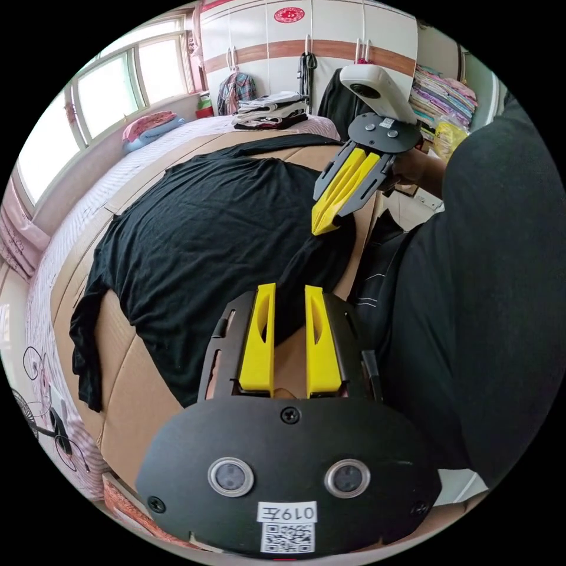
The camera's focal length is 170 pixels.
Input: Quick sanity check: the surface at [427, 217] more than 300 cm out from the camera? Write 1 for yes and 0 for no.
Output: 0
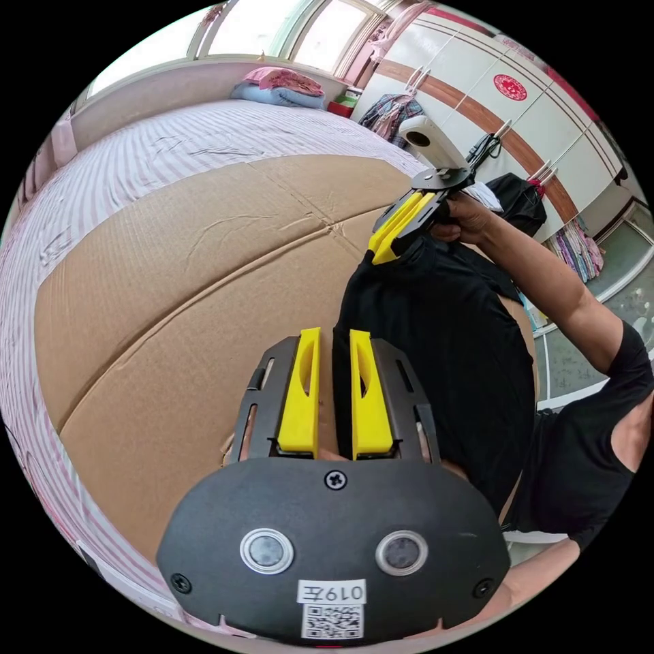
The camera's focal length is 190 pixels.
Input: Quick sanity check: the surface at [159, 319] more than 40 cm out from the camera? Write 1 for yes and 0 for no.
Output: 0
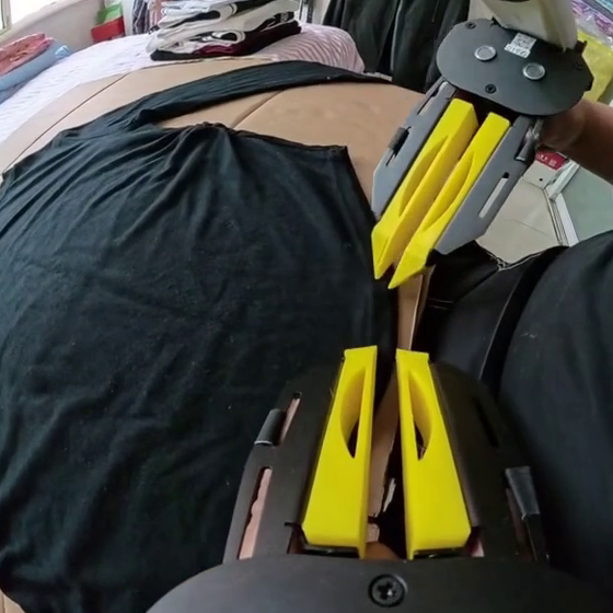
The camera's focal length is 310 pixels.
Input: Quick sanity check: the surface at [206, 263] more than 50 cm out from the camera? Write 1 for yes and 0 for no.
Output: 0
